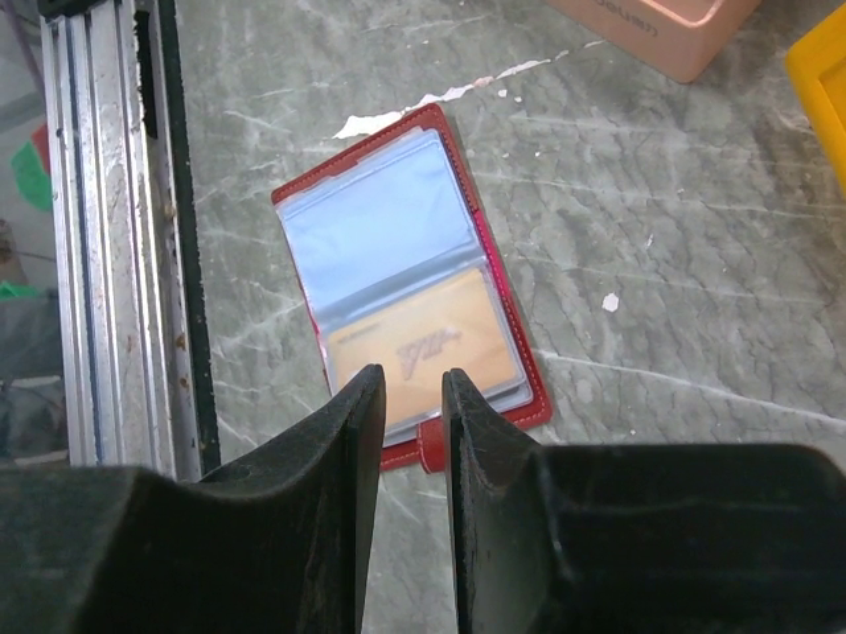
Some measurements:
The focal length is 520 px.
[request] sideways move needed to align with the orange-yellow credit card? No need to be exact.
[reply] 0.01 m to the right
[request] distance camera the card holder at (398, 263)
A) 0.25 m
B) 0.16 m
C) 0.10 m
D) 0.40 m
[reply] A
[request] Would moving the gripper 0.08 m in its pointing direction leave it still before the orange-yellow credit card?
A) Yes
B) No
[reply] B
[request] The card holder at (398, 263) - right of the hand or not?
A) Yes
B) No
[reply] B
